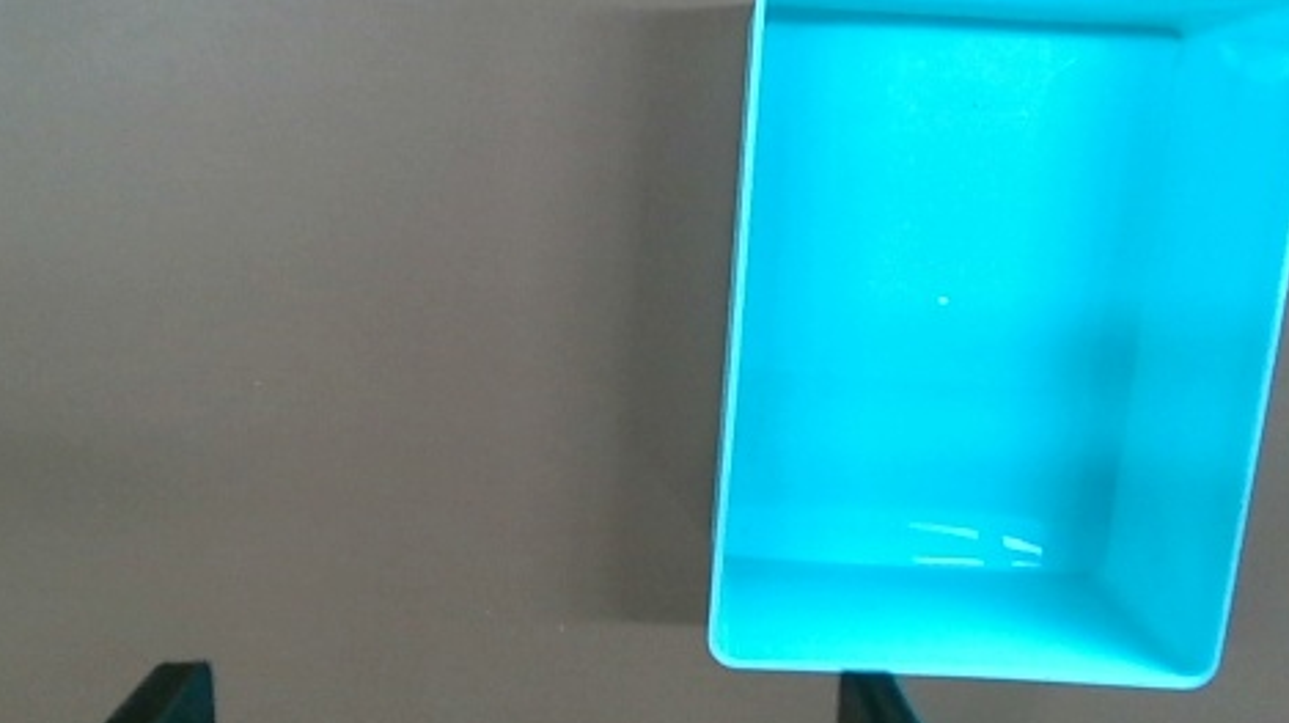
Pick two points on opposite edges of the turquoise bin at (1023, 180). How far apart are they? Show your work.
Physical span ≈ 25.2 cm
Edges: (733, 306), (1276, 343)
Span in pixels = √((1276 - 733)² + (343 - 306)²) = 544 px
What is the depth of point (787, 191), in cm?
55.4
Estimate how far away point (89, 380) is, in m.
0.58
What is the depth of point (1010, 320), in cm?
56.5
